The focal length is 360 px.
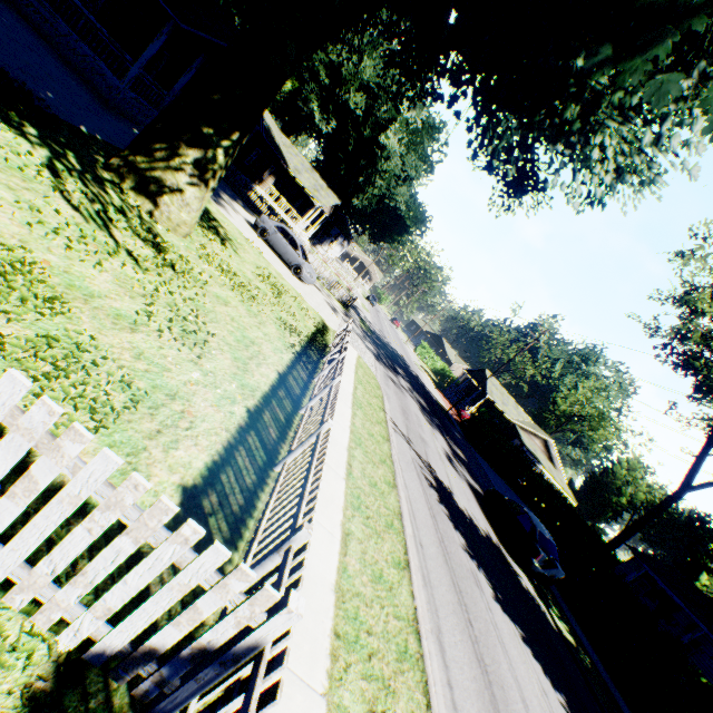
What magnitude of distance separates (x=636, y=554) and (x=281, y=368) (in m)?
41.1

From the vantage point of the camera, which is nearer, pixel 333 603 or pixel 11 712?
pixel 11 712

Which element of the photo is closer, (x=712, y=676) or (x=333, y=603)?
(x=333, y=603)

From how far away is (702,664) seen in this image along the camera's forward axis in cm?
2600

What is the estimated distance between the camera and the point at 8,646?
2.36m

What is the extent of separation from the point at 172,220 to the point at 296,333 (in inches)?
205

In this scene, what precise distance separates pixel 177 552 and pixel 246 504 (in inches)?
111

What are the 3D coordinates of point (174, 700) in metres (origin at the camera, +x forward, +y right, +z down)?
(2.62, -1.34, 2.53)

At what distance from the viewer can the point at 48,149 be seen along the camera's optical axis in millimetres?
7852

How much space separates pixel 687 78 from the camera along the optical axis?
6.96m

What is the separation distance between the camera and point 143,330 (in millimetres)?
5938

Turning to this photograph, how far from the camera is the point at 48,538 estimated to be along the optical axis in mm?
2902

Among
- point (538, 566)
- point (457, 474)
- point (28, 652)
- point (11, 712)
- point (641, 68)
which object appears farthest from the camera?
point (457, 474)

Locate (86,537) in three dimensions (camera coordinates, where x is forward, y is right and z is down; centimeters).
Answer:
(229, -174, 116)

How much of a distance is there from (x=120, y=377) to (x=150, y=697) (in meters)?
3.55

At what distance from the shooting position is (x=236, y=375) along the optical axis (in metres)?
7.34

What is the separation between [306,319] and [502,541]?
1306cm

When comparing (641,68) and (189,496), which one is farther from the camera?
(641,68)

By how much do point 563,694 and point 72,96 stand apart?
23.0 m

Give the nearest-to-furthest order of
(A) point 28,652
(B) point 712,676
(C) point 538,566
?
(A) point 28,652, (C) point 538,566, (B) point 712,676

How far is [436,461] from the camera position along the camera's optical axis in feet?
53.5

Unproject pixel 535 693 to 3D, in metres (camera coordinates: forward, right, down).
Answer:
(7.81, 3.92, 7.39)

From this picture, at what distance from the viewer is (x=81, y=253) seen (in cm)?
611
